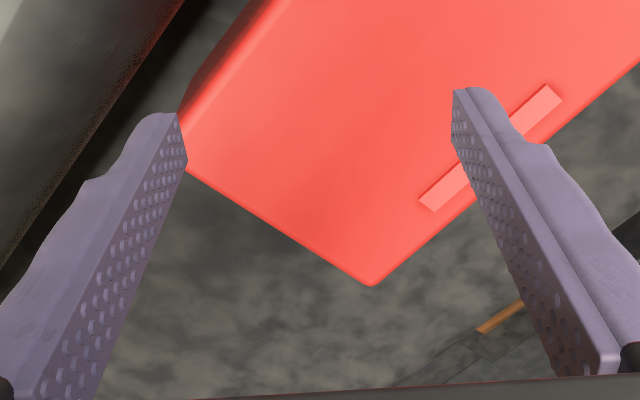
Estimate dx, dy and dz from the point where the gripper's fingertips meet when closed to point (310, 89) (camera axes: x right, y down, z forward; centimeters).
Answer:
(-0.4, -4.0, 14.4)

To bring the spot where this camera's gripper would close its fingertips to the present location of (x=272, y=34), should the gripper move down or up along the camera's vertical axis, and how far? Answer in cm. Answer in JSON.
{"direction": "up", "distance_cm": 6.5}

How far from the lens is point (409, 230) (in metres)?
0.367

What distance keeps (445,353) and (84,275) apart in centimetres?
186.6

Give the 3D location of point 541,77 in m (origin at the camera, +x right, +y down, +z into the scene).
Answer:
(0.124, -0.069, 0.310)

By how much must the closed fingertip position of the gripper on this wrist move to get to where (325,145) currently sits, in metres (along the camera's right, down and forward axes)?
(0.005, -0.010, 0.164)

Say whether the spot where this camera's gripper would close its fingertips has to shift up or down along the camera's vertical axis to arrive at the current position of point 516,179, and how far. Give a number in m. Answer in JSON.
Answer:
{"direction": "down", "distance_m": 0.018}

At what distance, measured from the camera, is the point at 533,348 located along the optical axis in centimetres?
183.0

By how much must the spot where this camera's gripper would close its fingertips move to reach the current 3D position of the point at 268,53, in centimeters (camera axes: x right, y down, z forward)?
(-2.7, -5.7, 13.1)

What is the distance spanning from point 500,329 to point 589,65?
5.071 feet

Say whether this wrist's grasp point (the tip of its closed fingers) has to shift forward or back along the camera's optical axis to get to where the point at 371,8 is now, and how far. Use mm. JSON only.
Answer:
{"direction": "forward", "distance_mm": 120}

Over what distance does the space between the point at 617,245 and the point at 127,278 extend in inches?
3.74

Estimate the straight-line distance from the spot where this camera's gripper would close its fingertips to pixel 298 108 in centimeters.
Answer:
15.3

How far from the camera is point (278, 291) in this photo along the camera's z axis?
572 mm

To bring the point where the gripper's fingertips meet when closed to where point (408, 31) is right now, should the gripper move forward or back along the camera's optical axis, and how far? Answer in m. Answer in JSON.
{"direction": "forward", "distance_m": 0.127}

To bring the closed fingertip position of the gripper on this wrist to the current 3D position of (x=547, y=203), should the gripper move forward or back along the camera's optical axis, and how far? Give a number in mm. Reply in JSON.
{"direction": "back", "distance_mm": 60}

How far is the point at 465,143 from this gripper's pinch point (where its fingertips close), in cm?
4.5

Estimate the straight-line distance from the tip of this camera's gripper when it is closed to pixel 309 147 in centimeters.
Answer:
16.4

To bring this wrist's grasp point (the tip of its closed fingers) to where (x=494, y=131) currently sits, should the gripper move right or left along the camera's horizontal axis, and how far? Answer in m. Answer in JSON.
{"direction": "right", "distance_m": 0.044}

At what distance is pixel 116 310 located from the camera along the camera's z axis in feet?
0.360
